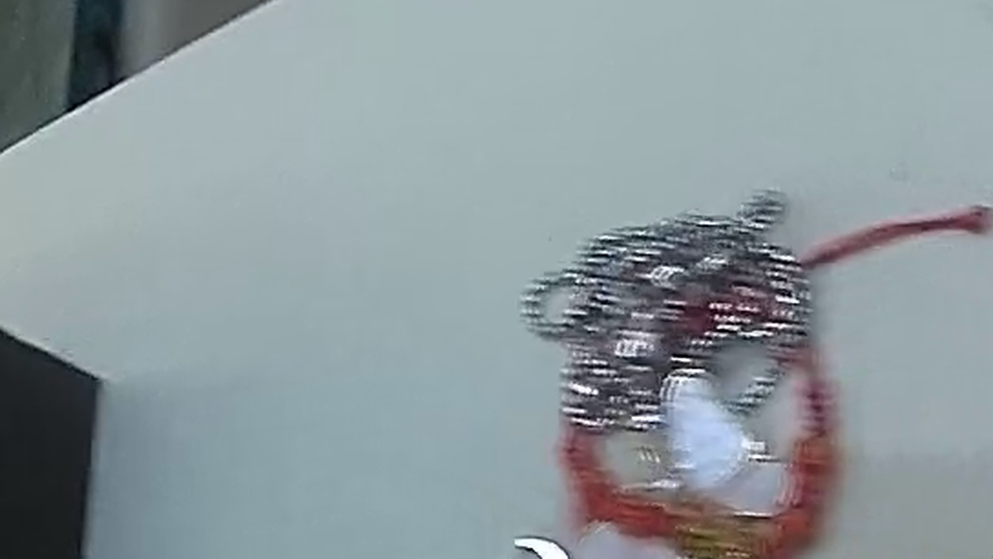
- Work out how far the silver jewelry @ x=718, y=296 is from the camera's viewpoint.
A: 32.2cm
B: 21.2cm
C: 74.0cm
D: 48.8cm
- B
